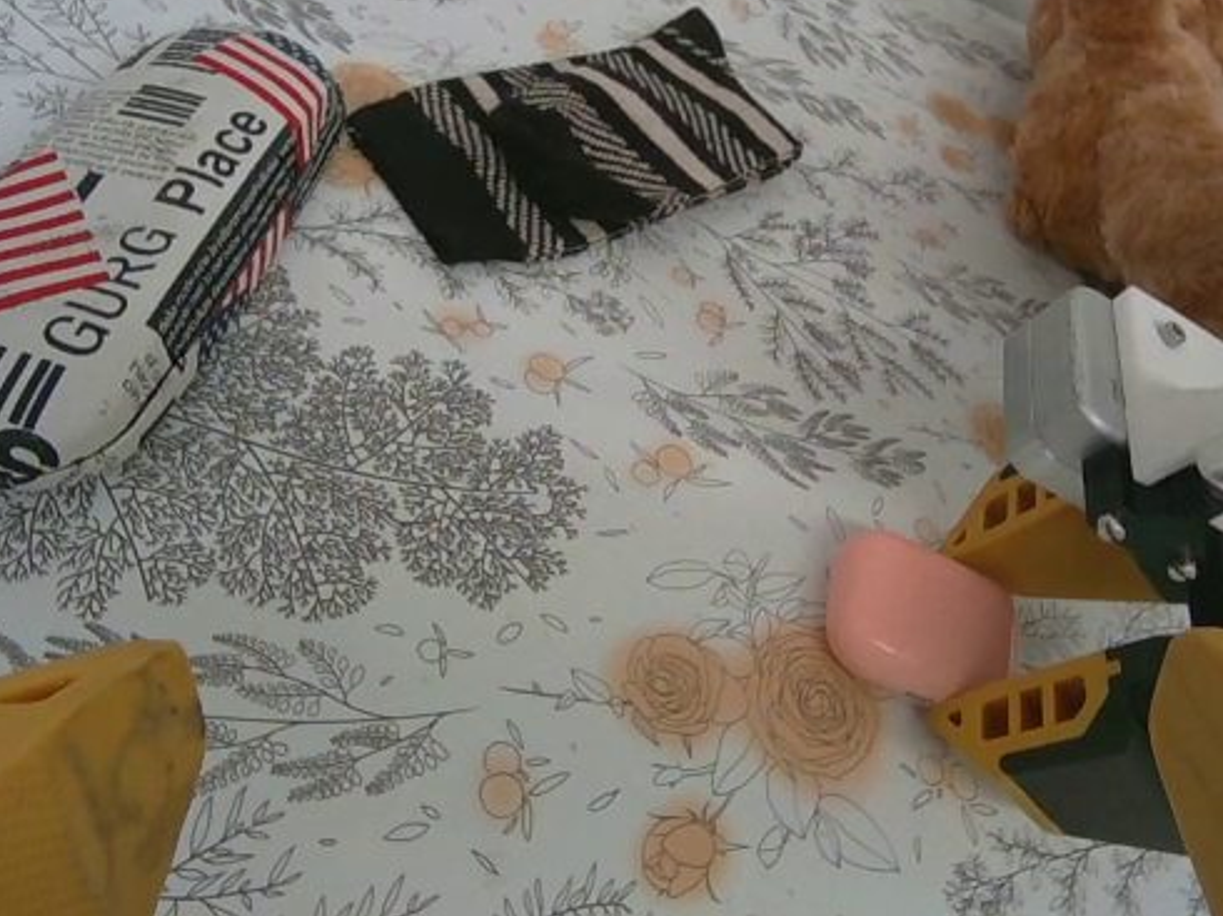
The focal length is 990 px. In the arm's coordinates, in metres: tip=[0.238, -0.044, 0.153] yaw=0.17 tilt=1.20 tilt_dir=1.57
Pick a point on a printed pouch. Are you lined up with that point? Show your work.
Printed pouch: at (106, 245)
Going straight down, the gripper lands: below the image
Error right in the image ~ -0.096 m
Error up in the image ~ 0.129 m
Image right, in the arm's axes = (cos(yaw), sin(yaw)) = (cos(0.17), sin(0.17)) = (0.986, 0.169)
Image up, in the arm's axes = (-sin(yaw), cos(yaw)) = (-0.169, 0.986)
Move = error right * image right + error up * image up = -0.096 * (0.986, 0.169) + 0.129 * (-0.169, 0.986) = (-0.116, 0.111) m
New position = tip + move = (0.238, -0.044) + (-0.116, 0.111) = (0.122, 0.067) m
Length of the move = sqrt((-0.116)**2 + 0.111**2) = 0.161 m
Lined up (within 0.02 m)? 0.161 >= 0.02, so no
